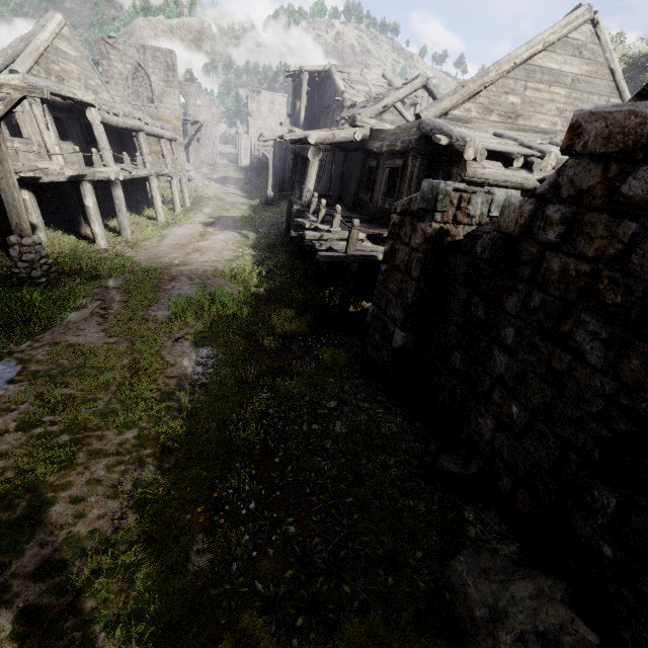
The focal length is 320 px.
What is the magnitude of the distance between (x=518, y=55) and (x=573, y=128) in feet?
27.6

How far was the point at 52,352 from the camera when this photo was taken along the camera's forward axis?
5.84 m

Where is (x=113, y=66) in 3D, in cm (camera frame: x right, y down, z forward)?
(-1785, -2190, 2753)

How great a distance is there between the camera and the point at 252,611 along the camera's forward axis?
2920mm

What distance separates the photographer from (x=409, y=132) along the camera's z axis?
9516 mm

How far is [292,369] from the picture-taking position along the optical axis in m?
6.39

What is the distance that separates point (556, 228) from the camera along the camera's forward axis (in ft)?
10.6

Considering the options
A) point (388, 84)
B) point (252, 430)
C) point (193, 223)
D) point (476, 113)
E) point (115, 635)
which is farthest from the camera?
point (388, 84)

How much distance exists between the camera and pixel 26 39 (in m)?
14.5

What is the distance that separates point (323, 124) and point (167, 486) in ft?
103

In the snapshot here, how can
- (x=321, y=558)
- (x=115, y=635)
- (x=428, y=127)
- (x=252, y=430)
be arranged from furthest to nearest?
(x=428, y=127) → (x=252, y=430) → (x=321, y=558) → (x=115, y=635)

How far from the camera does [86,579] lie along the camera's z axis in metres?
2.87

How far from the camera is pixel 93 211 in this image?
12406 millimetres

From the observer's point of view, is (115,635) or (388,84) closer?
(115,635)

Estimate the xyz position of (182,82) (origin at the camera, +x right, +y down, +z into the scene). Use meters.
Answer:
(-20.90, -35.73, 47.94)

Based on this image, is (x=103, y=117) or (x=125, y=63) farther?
(x=125, y=63)

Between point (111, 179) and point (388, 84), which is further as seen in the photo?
point (388, 84)

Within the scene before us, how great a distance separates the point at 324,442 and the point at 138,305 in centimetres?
588

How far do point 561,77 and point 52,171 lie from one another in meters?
17.9

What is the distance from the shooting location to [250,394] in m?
5.63

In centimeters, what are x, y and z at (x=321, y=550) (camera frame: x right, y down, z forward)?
(-3, 239, 342)

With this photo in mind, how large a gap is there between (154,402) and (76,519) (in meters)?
1.83

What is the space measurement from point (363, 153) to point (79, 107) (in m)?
14.0
